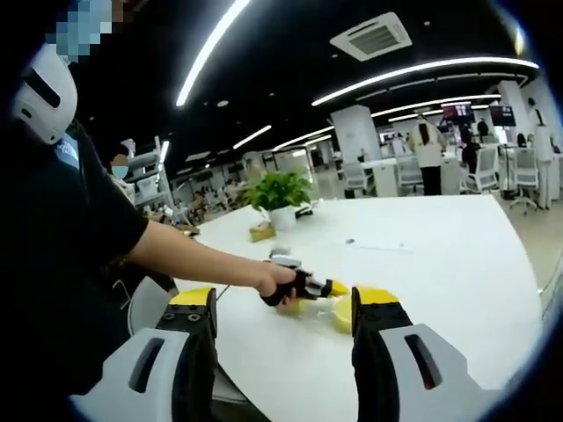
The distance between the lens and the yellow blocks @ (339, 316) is 31.1 cm.
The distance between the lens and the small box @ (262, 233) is 95.4 cm.
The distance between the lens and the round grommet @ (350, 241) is 67.7 cm.
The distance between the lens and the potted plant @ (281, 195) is 95.1 cm.
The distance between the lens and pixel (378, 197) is 300.7 cm.
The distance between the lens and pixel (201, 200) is 523.0 cm.
